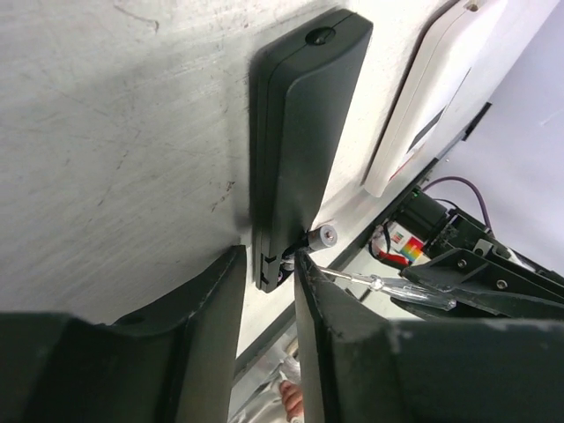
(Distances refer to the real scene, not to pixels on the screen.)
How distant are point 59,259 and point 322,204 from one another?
0.157m

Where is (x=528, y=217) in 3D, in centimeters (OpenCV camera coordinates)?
(53.3, 0.4, 73.6)

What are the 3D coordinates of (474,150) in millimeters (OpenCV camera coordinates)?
(412, -138, 728)

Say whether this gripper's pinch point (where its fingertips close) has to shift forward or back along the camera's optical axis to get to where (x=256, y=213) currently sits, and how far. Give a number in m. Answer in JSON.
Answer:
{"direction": "back", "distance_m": 0.019}

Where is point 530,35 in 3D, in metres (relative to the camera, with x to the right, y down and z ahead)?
(0.358, -0.256, 0.489)

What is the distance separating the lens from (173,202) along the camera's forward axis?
3.67 inches

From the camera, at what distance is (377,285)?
0.680 feet

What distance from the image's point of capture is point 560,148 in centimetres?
62.1

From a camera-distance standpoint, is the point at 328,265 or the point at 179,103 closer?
the point at 179,103

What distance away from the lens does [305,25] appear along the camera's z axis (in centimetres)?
8.7

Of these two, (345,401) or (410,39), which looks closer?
(345,401)

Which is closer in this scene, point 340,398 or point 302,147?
point 340,398

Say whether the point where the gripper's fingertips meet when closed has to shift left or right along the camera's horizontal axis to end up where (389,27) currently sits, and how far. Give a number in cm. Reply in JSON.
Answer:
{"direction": "right", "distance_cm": 4.5}

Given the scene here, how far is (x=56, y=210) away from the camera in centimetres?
6.6

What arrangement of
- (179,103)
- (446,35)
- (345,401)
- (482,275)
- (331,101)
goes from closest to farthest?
(345,401)
(179,103)
(331,101)
(446,35)
(482,275)

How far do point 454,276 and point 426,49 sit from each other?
0.527ft

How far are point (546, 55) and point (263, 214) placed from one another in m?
0.664

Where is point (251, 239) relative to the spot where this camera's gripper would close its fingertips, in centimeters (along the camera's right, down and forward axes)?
(-0.8, -0.6, 0.7)

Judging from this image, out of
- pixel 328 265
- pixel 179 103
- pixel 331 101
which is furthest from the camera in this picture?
pixel 328 265

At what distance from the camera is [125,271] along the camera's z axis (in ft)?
0.318

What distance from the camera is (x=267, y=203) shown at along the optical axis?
118 millimetres

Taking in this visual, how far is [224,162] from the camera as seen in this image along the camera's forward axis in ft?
0.328

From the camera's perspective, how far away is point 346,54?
84mm

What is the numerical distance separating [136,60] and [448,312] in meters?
0.242

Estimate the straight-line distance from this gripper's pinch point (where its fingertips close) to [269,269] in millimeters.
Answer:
15

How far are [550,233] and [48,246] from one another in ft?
2.961
